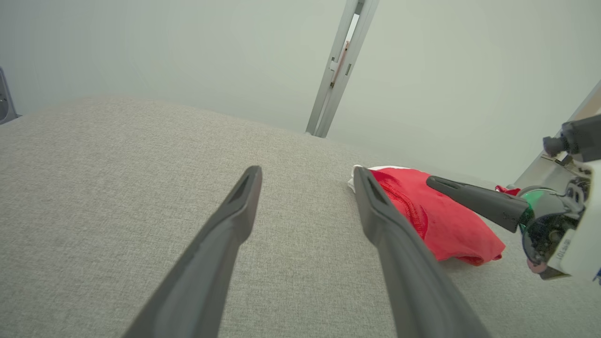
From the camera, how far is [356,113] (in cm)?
79.7

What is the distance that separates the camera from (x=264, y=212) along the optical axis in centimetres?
26.0

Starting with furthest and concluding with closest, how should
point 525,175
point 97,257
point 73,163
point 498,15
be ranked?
point 525,175
point 498,15
point 73,163
point 97,257

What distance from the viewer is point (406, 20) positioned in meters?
0.66

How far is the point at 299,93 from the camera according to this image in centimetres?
76.1

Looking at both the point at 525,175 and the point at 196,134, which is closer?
the point at 196,134

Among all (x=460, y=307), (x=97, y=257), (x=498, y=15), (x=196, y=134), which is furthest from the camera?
(x=498, y=15)

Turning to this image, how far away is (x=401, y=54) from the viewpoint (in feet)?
2.31

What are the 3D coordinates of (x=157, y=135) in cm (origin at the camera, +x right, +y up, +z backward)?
(-20.6, 3.6, -32.8)

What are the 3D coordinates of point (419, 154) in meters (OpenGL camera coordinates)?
(0.469, 0.024, -0.900)

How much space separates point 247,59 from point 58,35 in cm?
55.0

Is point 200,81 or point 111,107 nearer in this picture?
point 111,107

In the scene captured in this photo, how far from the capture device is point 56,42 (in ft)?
2.08

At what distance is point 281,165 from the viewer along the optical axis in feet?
1.14

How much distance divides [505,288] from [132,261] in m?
0.41

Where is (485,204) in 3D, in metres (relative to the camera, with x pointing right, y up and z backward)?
(0.171, -0.041, -0.207)

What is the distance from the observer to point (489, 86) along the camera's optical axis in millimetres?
771

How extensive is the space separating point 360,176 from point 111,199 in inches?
9.73

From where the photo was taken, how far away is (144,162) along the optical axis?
27.5 cm

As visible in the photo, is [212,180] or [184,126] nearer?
[212,180]

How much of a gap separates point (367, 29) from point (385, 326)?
0.71 metres

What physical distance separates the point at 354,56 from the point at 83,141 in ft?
2.22

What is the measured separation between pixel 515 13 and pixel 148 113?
1.01m
